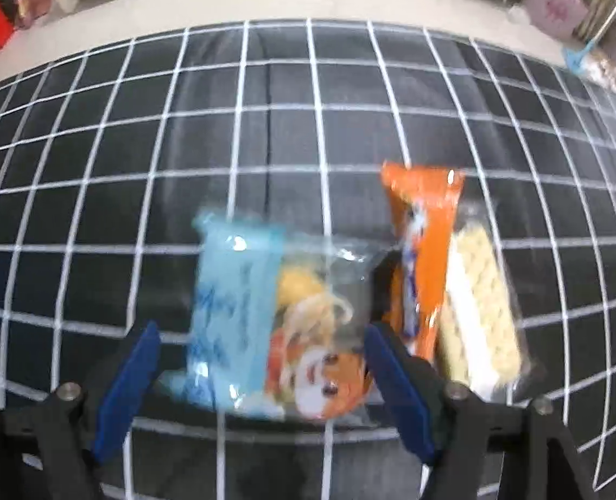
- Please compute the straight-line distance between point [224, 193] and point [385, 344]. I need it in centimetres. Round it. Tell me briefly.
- The distance of point [224, 193] from point [385, 344] is about 12 cm.
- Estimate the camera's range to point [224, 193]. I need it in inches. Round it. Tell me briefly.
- Point [224, 193] lies at roughly 7 in from the camera.
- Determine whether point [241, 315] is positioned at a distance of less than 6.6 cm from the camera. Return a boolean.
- False
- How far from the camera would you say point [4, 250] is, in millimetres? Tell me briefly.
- The distance from the camera to point [4, 250] is 159 mm.
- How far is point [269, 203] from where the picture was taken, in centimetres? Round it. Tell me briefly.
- Point [269, 203] has a depth from the camera of 18 cm.
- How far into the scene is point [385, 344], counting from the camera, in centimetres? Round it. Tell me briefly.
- In this image, the depth of point [385, 344] is roughly 10 cm.
